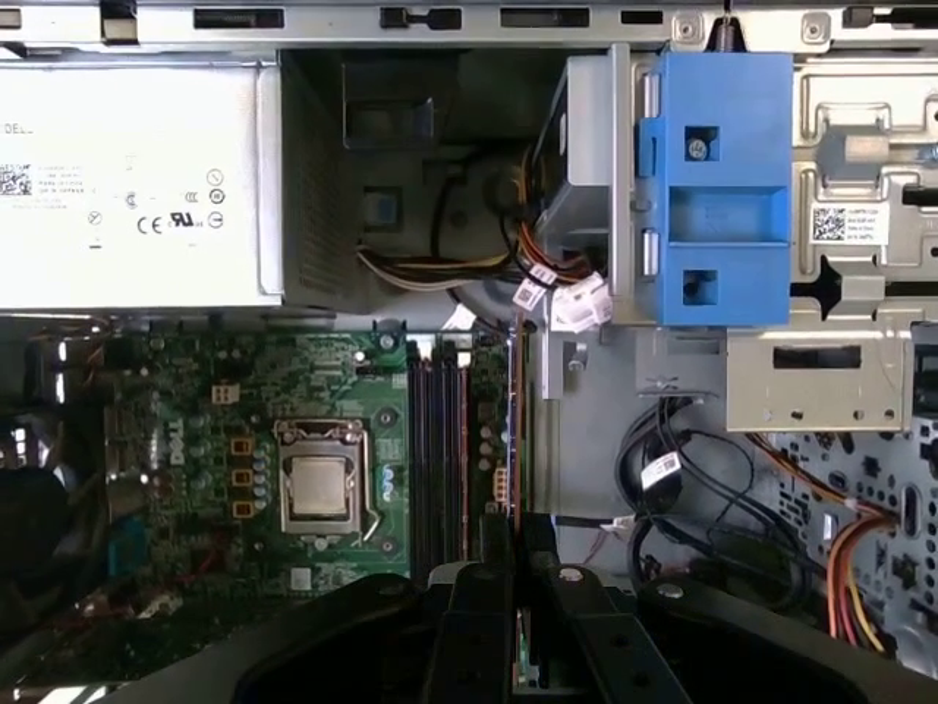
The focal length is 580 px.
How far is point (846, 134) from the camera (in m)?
0.178
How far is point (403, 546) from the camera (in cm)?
33.7
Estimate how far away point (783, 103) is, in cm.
17.3
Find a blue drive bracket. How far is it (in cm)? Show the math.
Pixel: (714, 150)
Edges: (712, 326), (716, 53)
Size in the image = sqrt((716 - 712)^2 + (326 - 53)^2) = 273 px
Real size: about 8.2 cm
Distance from the camera = focal length * real size / size in the image = 580 * 8.2 / 273 = 17.4 cm
